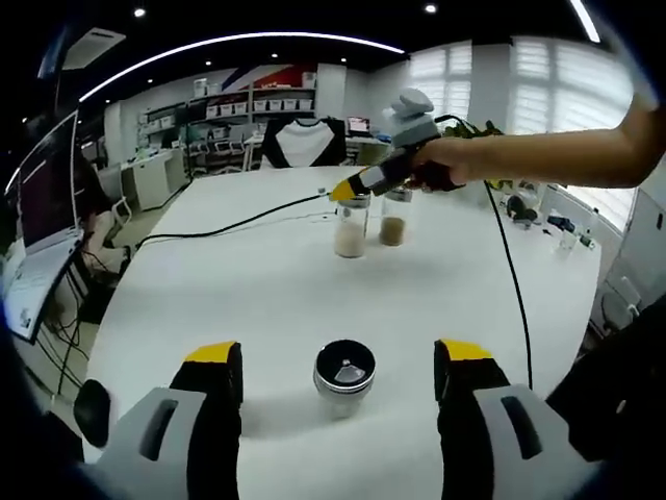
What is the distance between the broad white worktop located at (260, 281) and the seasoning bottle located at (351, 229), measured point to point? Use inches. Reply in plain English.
Straight-line distance, the broad white worktop located at (260, 281) to the seasoning bottle located at (351, 229): 6.8 inches.
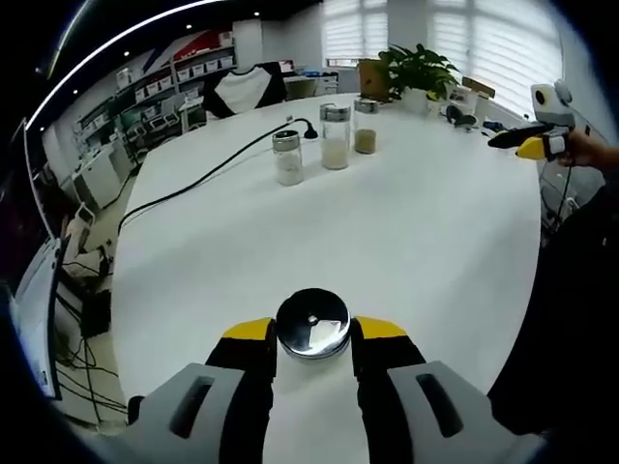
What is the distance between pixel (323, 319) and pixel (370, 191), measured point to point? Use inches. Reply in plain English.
Straight-line distance, pixel (323, 319) to pixel (370, 191): 10.4 inches.
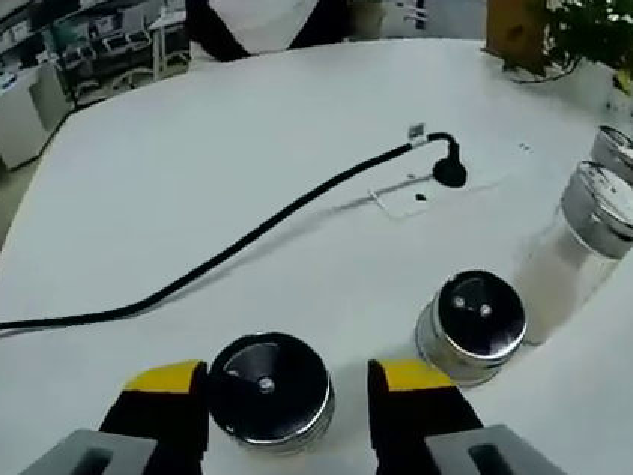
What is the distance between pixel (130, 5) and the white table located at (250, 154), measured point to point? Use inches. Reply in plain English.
Straight-line distance, pixel (130, 5) to the white table located at (250, 154): 176.8 inches.
